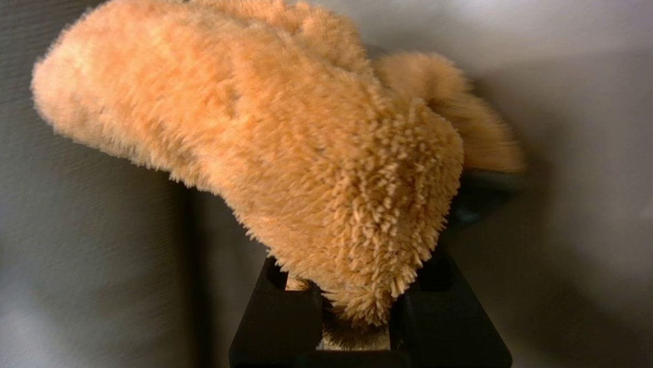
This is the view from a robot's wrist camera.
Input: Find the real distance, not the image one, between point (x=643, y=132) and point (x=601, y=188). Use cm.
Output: 2.1 centimeters
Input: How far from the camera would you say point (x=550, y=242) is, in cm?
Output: 12.7 centimeters
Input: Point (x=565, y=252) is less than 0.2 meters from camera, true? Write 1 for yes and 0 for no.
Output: 1
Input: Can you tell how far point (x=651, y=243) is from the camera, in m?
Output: 0.111 meters
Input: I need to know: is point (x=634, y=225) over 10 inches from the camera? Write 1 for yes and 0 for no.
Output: 0
